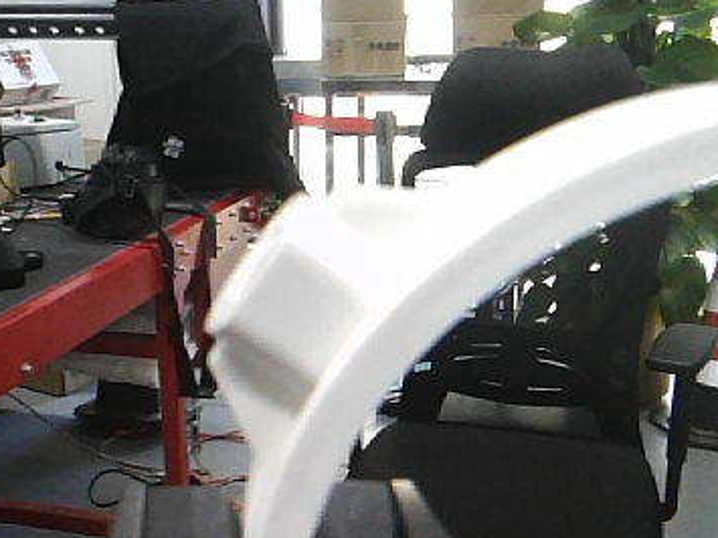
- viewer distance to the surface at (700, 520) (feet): 8
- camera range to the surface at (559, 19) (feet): 9
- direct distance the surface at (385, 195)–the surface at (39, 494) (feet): 8
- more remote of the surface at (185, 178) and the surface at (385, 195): surface at (185, 178)
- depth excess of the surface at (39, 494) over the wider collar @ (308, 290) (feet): 8
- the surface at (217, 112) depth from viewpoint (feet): 7
